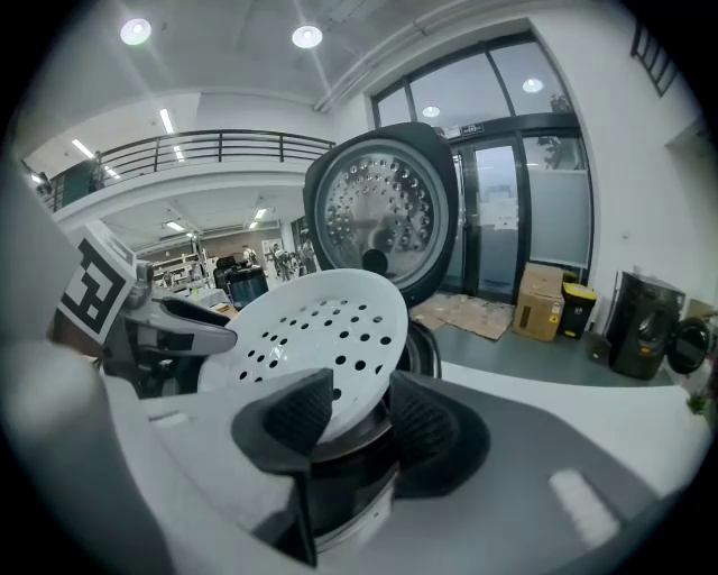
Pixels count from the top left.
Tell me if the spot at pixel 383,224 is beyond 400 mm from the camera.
No

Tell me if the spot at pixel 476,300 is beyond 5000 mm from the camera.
No

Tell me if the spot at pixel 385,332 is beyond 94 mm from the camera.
Yes

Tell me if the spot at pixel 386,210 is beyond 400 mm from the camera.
No

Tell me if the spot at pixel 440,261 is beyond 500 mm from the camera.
No

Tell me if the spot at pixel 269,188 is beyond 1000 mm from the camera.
Yes

